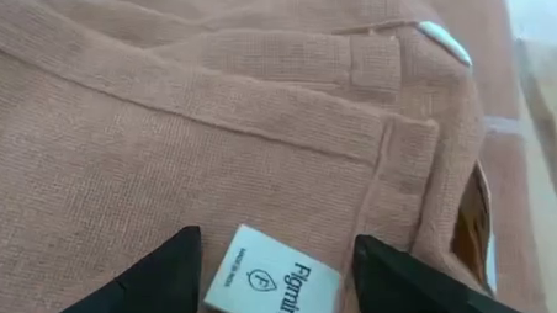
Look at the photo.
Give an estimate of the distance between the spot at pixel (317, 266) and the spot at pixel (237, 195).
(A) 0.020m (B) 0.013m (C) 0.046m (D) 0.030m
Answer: (D) 0.030m
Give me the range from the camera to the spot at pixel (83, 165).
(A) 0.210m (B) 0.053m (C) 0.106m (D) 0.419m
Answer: (C) 0.106m
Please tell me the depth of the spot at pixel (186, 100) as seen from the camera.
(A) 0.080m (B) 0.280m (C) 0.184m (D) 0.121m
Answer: (D) 0.121m
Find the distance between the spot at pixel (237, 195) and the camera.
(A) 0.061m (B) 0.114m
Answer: (B) 0.114m
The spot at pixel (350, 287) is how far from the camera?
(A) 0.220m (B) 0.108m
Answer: (B) 0.108m
